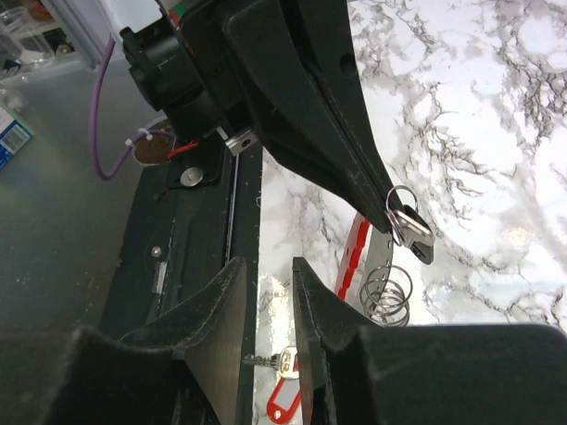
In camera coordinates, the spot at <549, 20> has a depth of 456 millimeters.
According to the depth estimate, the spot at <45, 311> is 383 millimeters from the camera.
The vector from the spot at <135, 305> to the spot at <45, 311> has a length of 110 millimeters.
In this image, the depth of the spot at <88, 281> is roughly 392 millimeters.
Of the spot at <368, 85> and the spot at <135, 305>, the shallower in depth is the spot at <135, 305>.
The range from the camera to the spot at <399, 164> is 385 millimeters.
